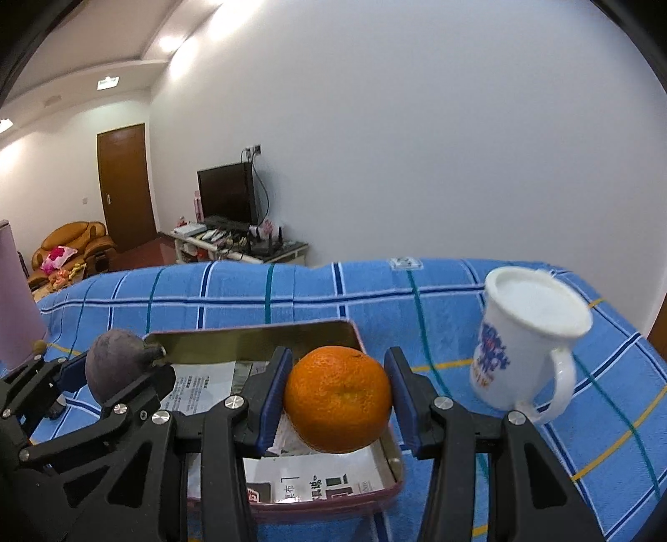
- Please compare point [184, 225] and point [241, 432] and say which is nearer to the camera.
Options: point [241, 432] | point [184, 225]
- point [241, 432]
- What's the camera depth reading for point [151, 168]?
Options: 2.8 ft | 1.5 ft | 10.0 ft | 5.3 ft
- 10.0 ft
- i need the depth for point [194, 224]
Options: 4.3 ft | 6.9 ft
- 6.9 ft
